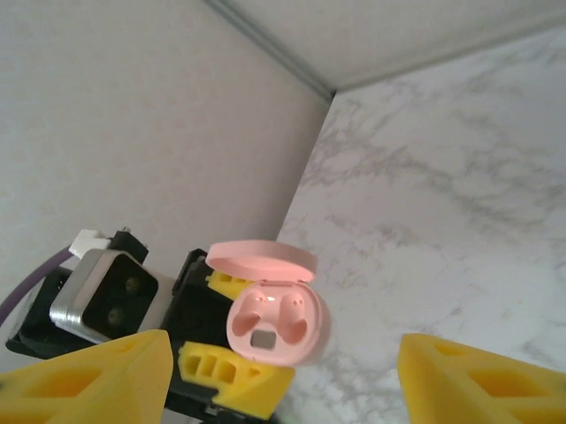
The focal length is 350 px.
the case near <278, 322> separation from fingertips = 78mm
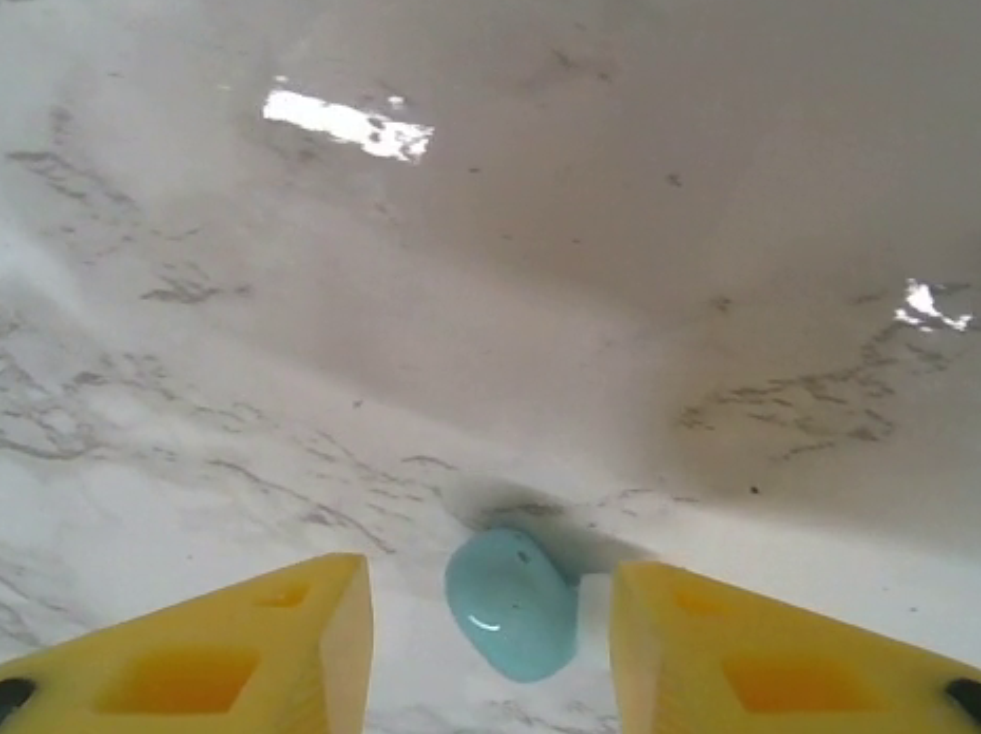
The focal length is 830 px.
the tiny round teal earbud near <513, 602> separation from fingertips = 12mm
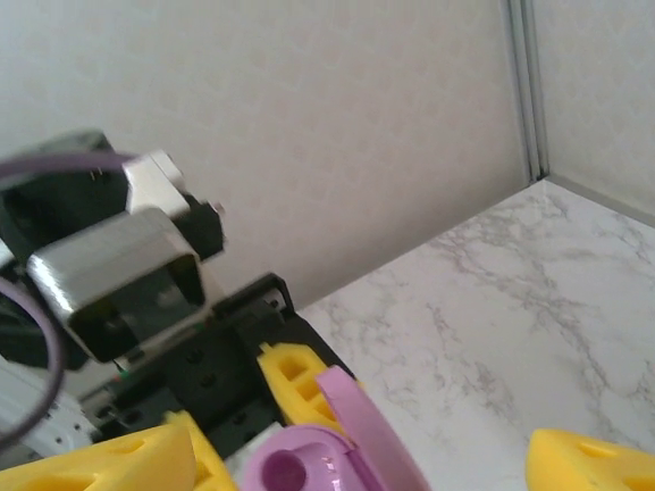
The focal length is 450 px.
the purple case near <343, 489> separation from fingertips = 52mm
